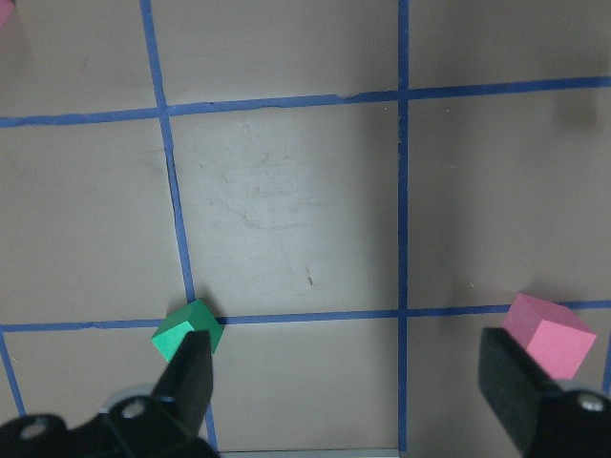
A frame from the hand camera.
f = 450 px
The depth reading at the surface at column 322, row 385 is 53.5 cm.
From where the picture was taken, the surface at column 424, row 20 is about 41.1 cm away.
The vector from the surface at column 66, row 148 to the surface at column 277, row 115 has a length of 22.0 cm.
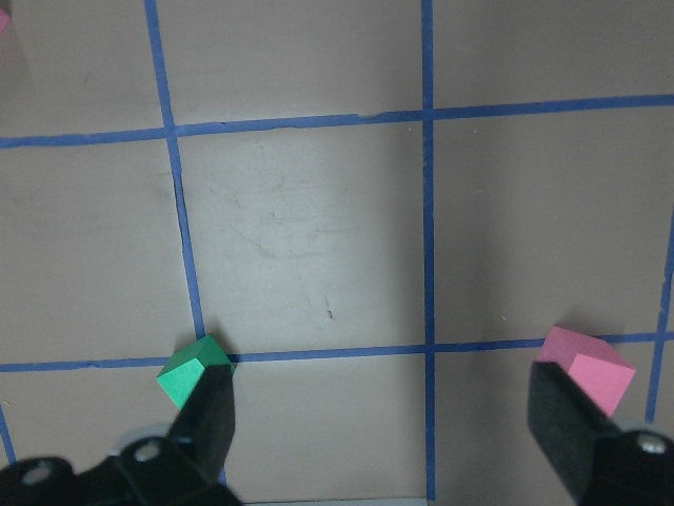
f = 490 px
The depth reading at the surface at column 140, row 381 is 52.8 cm.
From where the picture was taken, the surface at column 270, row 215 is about 47.5 cm away.
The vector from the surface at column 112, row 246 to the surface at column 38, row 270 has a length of 8.3 cm.
